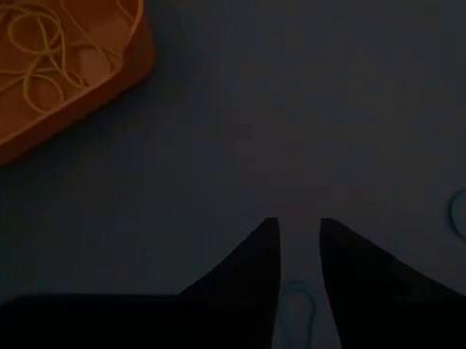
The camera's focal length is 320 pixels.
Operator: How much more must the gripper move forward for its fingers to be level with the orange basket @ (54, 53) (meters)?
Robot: The orange basket @ (54, 53) lies ahead of the gripper tips, along the gripper axis, by 0.117 meters.
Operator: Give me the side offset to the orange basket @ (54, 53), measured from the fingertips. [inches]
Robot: The lateral offset of the orange basket @ (54, 53) from the gripper fingertips is 5.9 inches left.
